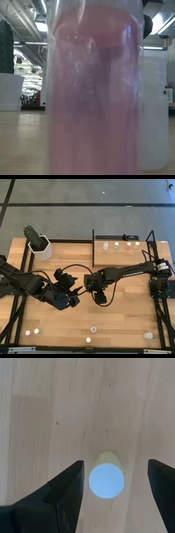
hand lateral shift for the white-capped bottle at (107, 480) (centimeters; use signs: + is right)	-0.6
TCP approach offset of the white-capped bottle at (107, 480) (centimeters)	1.1
